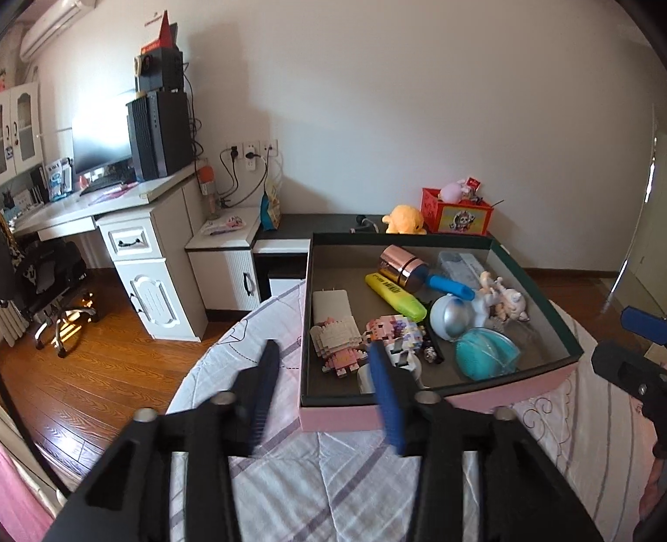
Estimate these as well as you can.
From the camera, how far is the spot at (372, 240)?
~0.359 m
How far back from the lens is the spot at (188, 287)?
~1.038 m
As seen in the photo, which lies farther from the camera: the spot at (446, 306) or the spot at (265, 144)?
The spot at (265, 144)
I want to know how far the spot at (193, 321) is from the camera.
~1.074 m
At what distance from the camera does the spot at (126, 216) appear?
~0.733 m
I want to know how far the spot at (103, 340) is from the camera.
~1.045 m
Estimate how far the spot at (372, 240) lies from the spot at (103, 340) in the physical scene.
~1.555 m
